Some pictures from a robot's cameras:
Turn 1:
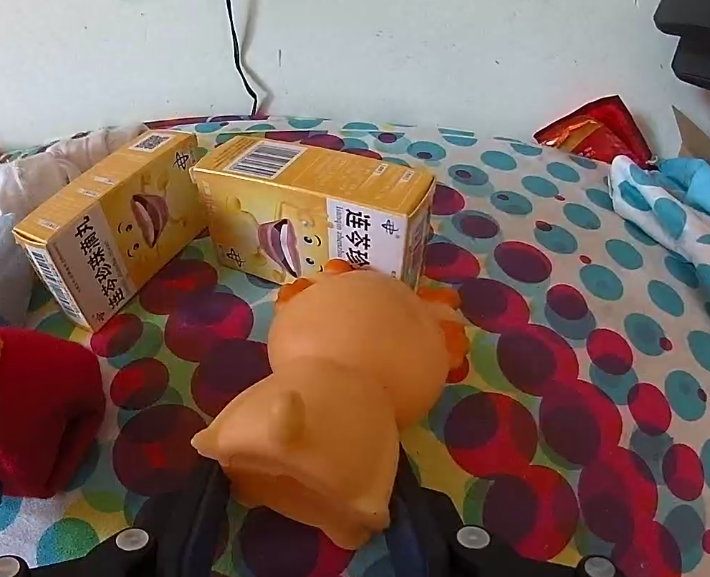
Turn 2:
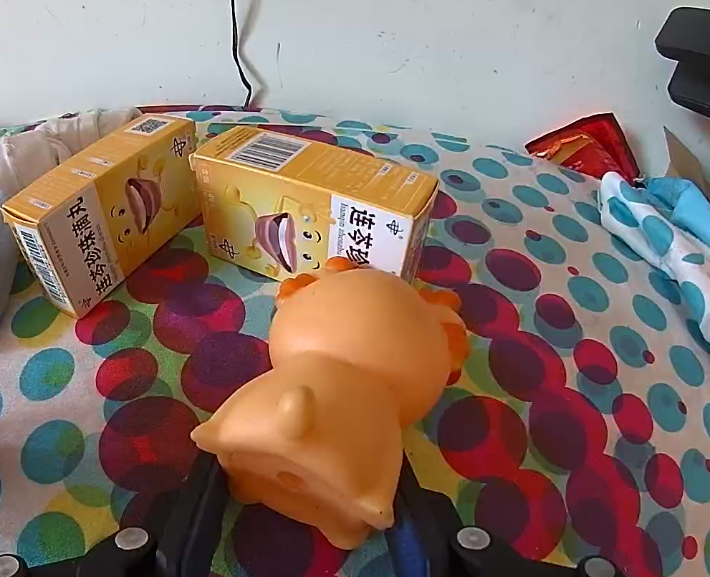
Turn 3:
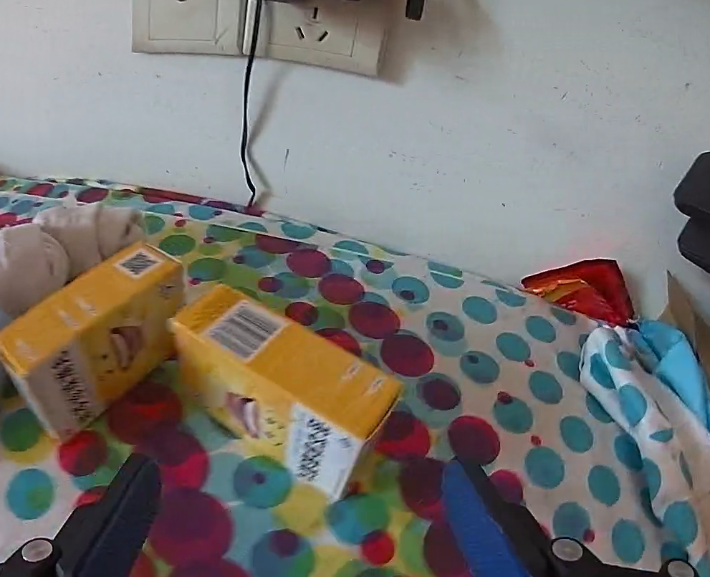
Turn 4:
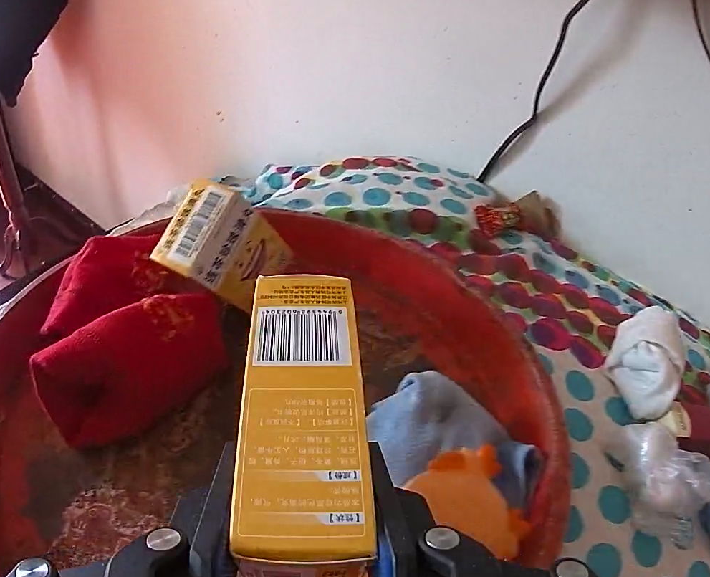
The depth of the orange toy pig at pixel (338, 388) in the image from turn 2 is 91 millimeters.
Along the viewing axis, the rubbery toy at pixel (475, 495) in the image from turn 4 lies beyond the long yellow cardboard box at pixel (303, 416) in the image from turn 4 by 48 millimeters.
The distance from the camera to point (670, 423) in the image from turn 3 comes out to 188 millimeters.
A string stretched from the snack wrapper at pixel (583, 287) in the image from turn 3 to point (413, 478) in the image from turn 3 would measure 186 millimeters.
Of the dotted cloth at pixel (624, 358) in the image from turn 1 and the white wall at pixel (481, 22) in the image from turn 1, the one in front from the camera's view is the dotted cloth.
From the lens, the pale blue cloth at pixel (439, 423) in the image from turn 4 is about 181 millimeters away.
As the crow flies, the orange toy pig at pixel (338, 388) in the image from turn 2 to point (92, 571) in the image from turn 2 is 61 millimeters.
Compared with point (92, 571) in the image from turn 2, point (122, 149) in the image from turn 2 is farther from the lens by 96 millimeters.
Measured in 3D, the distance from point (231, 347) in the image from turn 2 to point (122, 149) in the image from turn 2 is 89 millimeters.
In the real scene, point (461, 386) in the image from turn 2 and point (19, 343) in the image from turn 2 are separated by 169 millimeters, point to point.
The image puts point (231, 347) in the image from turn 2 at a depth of 147 millimeters.
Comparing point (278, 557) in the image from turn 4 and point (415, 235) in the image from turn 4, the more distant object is point (415, 235) in the image from turn 4.
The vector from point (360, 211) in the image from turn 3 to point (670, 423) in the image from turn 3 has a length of 235 millimeters.
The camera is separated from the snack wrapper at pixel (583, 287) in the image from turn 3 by 275 millimeters.
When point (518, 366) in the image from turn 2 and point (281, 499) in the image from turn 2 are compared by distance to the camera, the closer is point (281, 499) in the image from turn 2.
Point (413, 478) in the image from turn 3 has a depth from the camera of 173 millimeters.
